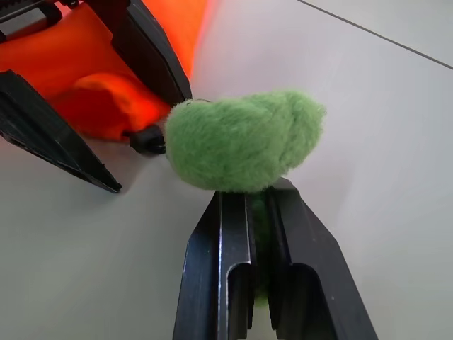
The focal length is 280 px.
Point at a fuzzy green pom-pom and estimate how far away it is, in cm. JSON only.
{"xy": [235, 145], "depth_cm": 6.6}
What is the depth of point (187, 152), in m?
0.070
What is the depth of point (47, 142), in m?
0.103
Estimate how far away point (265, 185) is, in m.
0.073
